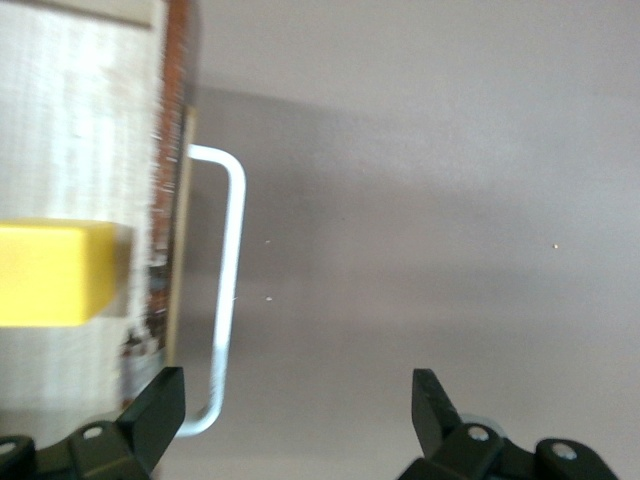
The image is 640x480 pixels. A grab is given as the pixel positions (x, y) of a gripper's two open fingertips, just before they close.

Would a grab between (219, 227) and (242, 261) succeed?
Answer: No

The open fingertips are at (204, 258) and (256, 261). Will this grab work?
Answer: Yes

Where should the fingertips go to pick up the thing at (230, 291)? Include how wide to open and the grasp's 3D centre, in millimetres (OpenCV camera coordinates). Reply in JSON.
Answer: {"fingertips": [[211, 245], [250, 249]], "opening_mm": 35, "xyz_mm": [-85, 3, 358]}

